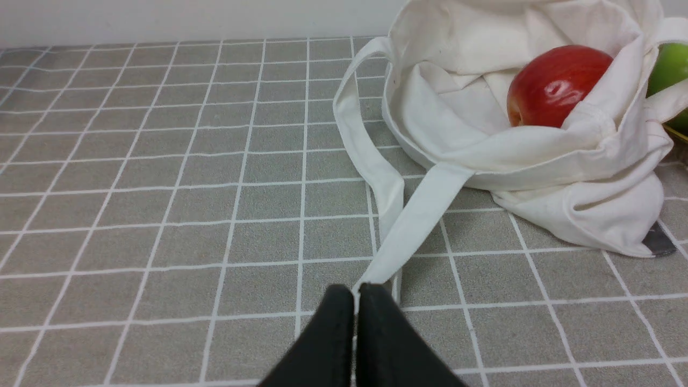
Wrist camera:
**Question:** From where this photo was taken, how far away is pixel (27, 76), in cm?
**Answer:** 48.8 centimeters

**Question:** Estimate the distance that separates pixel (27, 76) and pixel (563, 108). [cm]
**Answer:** 49.6 centimeters

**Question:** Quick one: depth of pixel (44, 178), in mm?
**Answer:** 370 millimeters

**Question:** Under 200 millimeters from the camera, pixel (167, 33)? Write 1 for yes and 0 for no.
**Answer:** 0

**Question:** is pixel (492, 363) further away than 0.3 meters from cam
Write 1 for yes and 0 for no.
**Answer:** 0

